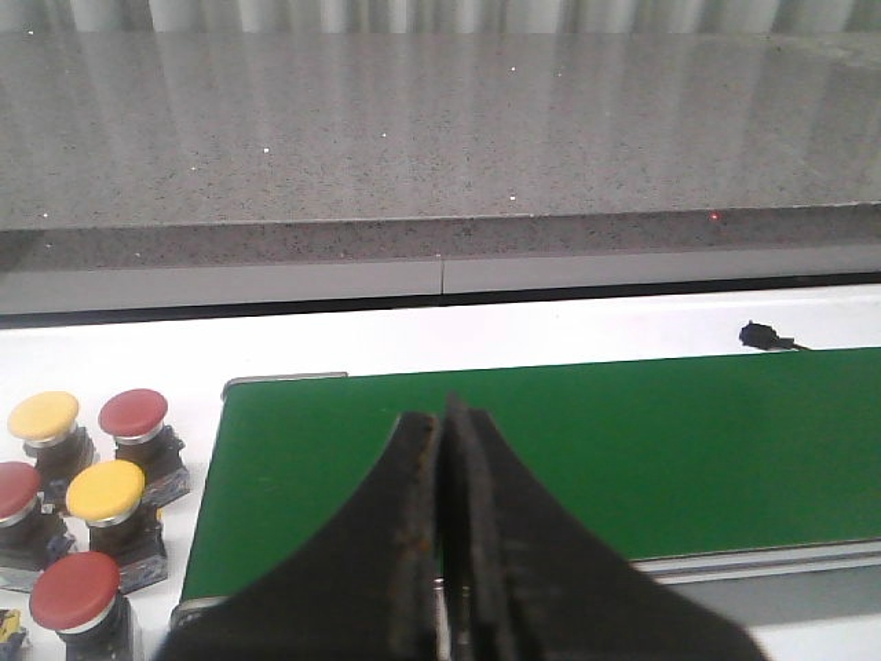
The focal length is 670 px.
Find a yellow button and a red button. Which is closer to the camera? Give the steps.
Yellow button: at (105, 492), depth ≈ 36.0 cm
Red button: at (135, 412), depth ≈ 40.8 cm
Compare the depths: 36.0 < 40.8
Answer: yellow button
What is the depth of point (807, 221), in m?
0.613
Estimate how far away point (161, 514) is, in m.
0.439
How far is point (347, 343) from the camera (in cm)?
58.4
